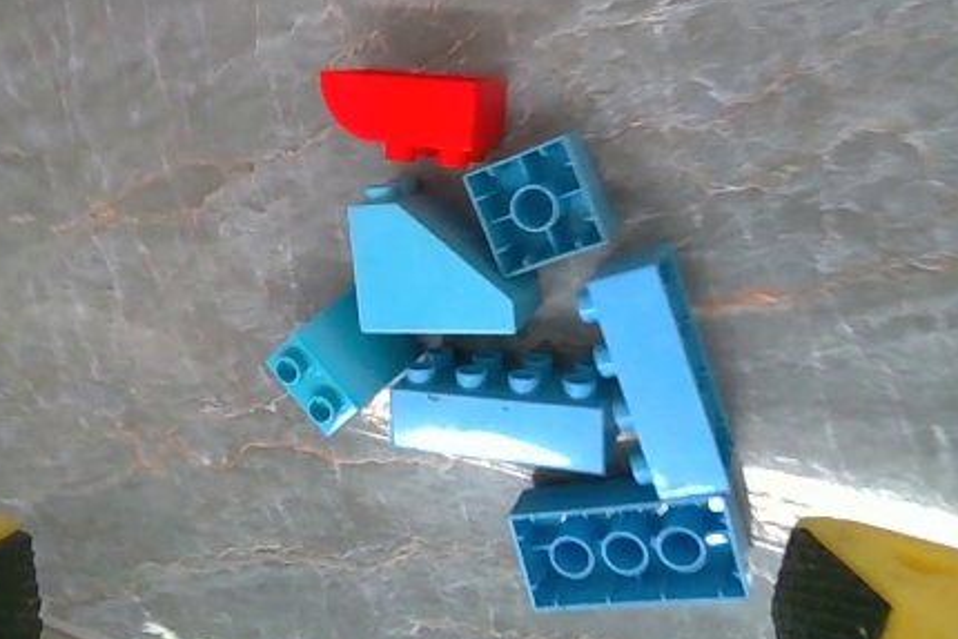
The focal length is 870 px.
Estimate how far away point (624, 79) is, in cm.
24.9
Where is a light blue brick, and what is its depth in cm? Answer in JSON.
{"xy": [538, 415], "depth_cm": 24.3}
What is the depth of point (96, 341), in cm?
34.3
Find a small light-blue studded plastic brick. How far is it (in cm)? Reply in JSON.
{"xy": [542, 203], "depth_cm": 25.0}
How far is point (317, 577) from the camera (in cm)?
32.1
